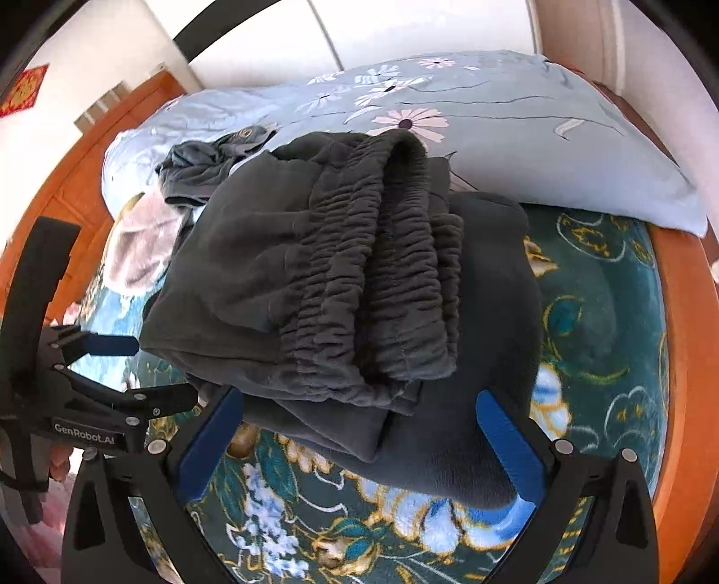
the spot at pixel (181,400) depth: 14.4 centimeters.
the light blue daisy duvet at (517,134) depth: 25.3 centimeters.
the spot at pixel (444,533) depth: 16.4 centimeters.
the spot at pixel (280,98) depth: 87.3 centimeters.
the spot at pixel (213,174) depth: 49.3 centimeters.
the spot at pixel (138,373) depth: 43.0 centimeters.
